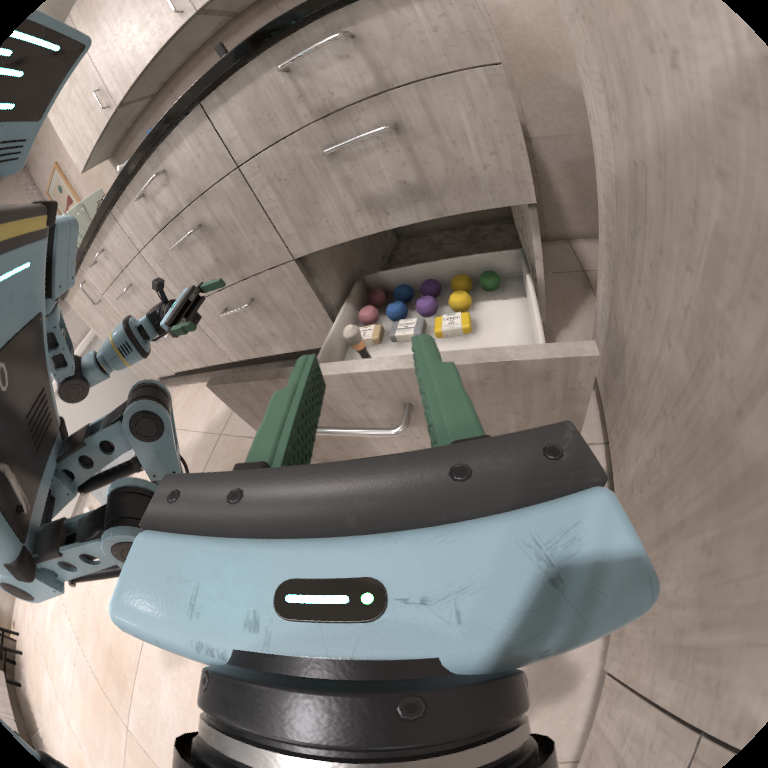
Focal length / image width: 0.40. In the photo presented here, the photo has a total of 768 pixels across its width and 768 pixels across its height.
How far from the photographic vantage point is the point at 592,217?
0.84m

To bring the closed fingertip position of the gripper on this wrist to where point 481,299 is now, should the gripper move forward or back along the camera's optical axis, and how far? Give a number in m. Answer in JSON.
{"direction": "forward", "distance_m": 0.527}

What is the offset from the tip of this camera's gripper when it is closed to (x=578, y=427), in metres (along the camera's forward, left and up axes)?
(0.137, -0.221, -0.058)

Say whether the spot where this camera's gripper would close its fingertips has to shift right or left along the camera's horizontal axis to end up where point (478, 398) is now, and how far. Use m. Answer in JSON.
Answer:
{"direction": "right", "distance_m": 0.101}

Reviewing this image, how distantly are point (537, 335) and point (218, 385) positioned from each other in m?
0.50

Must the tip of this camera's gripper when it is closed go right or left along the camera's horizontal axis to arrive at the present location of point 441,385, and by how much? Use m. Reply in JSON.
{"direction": "right", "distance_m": 0.029}

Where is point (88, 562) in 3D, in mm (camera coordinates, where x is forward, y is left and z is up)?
(231, 408, -247)

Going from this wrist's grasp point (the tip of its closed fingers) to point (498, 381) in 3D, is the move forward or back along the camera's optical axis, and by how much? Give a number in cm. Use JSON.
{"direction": "forward", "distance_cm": 11.2}

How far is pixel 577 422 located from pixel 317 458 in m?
0.42

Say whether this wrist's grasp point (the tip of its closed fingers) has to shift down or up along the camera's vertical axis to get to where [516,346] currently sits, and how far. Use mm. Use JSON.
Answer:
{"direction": "up", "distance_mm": 21}

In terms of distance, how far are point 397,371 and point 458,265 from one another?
53.8 centimetres

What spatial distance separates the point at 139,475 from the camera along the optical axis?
103.4cm

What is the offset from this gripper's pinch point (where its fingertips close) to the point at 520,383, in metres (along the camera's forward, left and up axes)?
(0.107, -0.131, -0.010)

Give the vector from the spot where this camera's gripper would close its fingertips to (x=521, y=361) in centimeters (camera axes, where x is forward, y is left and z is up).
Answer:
(8.6, -12.2, 0.8)

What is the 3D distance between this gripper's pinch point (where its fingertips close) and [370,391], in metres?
0.17

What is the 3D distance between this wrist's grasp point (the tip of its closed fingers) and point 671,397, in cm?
27.7

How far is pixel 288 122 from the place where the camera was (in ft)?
1.23

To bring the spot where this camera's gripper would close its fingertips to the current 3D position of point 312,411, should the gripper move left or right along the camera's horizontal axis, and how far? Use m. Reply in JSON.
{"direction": "left", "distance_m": 0.022}

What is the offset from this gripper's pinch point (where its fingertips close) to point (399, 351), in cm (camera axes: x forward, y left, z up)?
(51.5, -4.2, 6.0)

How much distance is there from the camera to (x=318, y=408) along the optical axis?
0.452 ft
